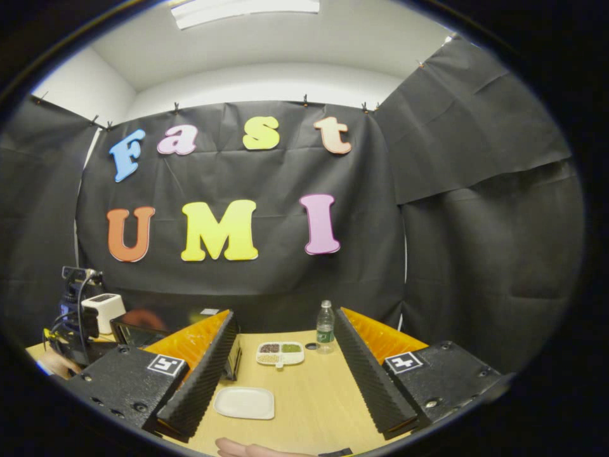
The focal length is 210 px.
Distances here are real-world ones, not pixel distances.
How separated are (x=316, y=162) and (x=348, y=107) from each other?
58.6 cm

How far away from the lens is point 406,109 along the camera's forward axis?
2.659 ft

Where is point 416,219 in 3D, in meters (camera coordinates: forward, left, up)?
(0.876, -0.540, 0.049)

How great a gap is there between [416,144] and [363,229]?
56.3 cm

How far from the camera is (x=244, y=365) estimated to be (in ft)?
1.653

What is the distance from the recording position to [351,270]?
931 millimetres

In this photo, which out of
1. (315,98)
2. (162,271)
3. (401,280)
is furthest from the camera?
(315,98)

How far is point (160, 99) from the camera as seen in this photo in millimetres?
941

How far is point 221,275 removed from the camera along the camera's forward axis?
2.694 feet

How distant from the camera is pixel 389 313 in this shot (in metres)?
0.908

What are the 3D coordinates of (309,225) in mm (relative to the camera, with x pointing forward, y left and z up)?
(920, -22, 18)

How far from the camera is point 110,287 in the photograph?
0.640 meters

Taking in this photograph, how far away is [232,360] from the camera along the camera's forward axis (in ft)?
1.456

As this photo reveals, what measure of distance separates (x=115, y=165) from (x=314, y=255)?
1.227m

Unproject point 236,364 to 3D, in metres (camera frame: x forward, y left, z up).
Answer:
(0.475, 0.194, -0.482)

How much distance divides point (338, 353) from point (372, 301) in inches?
15.41

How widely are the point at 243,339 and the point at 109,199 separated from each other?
104.5 centimetres

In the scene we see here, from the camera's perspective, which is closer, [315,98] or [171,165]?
[171,165]

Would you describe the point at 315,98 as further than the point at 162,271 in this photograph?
Yes

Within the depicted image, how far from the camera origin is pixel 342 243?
3.080ft

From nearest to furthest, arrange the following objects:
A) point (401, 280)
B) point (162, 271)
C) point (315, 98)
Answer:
point (162, 271)
point (401, 280)
point (315, 98)

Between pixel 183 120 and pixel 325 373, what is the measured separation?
1.495 meters

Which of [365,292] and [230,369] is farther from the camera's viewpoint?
[365,292]
